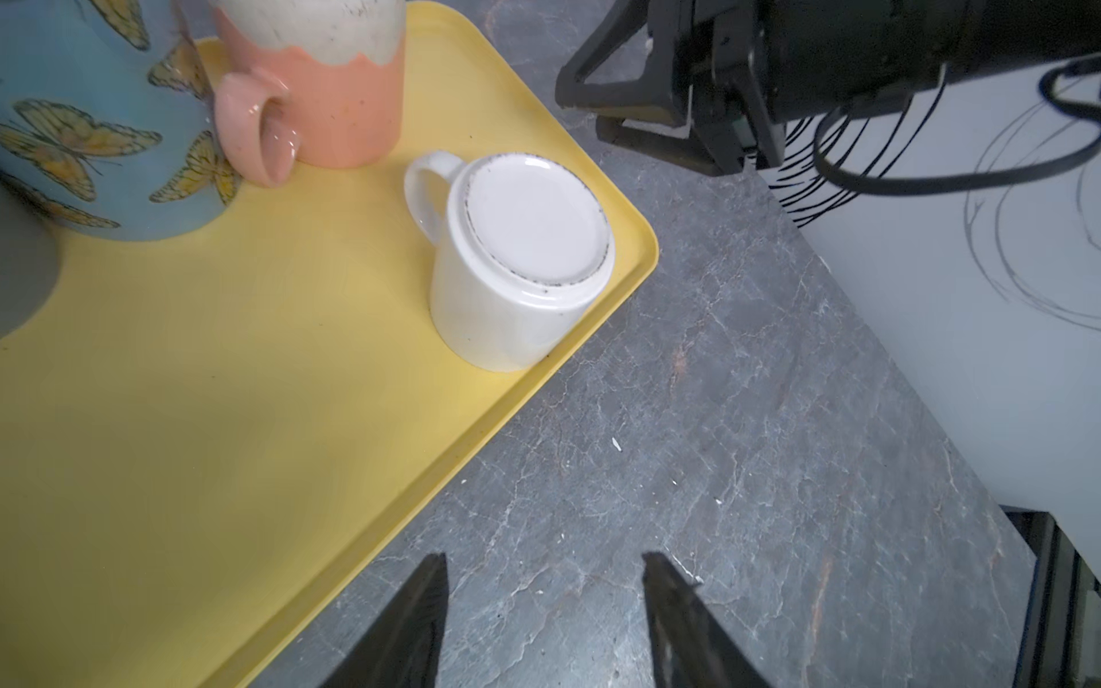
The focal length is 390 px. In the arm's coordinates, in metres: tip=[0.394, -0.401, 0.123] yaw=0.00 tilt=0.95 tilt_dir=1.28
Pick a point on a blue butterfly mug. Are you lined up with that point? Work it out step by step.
Blue butterfly mug: at (112, 156)
Going straight down, the gripper lands at: (458, 557)
Gap right in the image ≈ -0.153 m
Gap up in the image ≈ 0.134 m
Image right, in the arm's axes = (cos(yaw), sin(yaw)) = (cos(0.00), sin(0.00)) = (1.000, 0.000)
Image up, in the arm's axes = (-sin(yaw), cos(yaw)) = (0.000, 1.000)
Move = gap right × image right + gap up × image up = -0.153 × (1.000, 0.000) + 0.134 × (0.000, 1.000) = (-0.153, 0.134) m
Target = tip + move = (0.394, -0.401) + (-0.153, 0.134) = (0.241, -0.267) m
Length of the move = √((-0.153)² + 0.134²) = 0.203 m
Lined up (within 0.02 m)? 0.203 ≥ 0.02, so no
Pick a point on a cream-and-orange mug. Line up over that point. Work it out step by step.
Cream-and-orange mug: at (307, 101)
Going straight down, the gripper lands at: (458, 557)
Gap right in the image ≈ -0.102 m
Gap up in the image ≈ 0.199 m
Image right, in the arm's axes = (cos(yaw), sin(yaw)) = (cos(0.00), sin(0.00)) = (1.000, 0.000)
Image up, in the arm's axes = (-sin(yaw), cos(yaw)) = (0.000, 1.000)
Move = gap right × image right + gap up × image up = -0.102 × (1.000, 0.000) + 0.199 × (0.000, 1.000) = (-0.102, 0.199) m
Target = tip + move = (0.394, -0.401) + (-0.102, 0.199) = (0.292, -0.202) m
Length of the move = √((-0.102)² + 0.199²) = 0.224 m
Lined up before the move (within 0.02 m)? 0.224 ≥ 0.02, so no
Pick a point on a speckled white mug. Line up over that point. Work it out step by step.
Speckled white mug: at (522, 237)
Going straight down, the gripper lands at: (458, 557)
Gap right in the image ≈ 0.001 m
Gap up in the image ≈ 0.115 m
Image right, in the arm's axes = (cos(yaw), sin(yaw)) = (cos(0.00), sin(0.00)) = (1.000, 0.000)
Image up, in the arm's axes = (-sin(yaw), cos(yaw)) = (0.000, 1.000)
Move = gap right × image right + gap up × image up = 0.001 × (1.000, 0.000) + 0.115 × (0.000, 1.000) = (0.001, 0.115) m
Target = tip + move = (0.394, -0.401) + (0.001, 0.115) = (0.395, -0.286) m
Length of the move = √(0.001² + 0.115²) = 0.115 m
Lined up before the move (within 0.02 m)? 0.115 ≥ 0.02, so no
